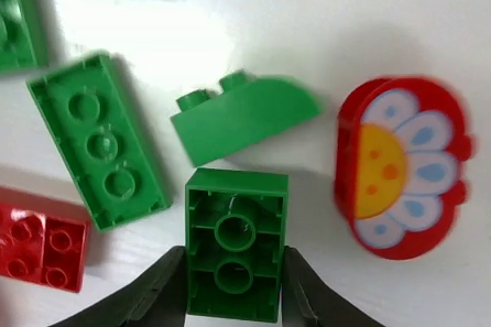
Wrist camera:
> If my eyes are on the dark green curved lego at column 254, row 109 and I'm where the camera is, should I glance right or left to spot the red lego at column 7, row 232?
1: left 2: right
1: left
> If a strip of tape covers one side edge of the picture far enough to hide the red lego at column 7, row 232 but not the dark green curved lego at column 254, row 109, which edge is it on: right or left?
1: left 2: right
1: left
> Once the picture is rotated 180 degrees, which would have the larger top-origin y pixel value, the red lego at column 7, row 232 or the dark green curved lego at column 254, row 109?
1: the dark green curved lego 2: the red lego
1: the dark green curved lego
